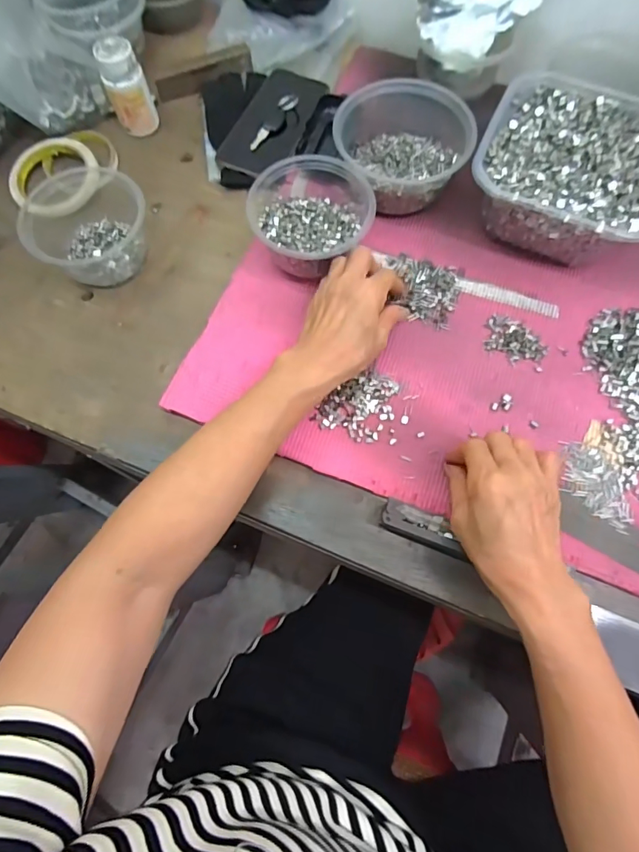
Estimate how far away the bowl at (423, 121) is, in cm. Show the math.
Opposite edges: (333, 139), (477, 139)
Physical span ≈ 14.6 cm
Span in pixels = 477 - 333 = 144 px
Focal length ≈ 460 px
Depth = focal length · physical span / span in pixels = 460 · 14.6 / 144 = 46.6 cm
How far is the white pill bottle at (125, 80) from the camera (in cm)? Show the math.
Opposite edges: (107, 36), (146, 136)
Physical span ≈ 11.7 cm
Span in pixels = √((146 - 107)² + (136 - 36)²) = 107 px
Depth = focal length · physical span / span in pixels = 460 · 11.7 / 107 = 50.3 cm
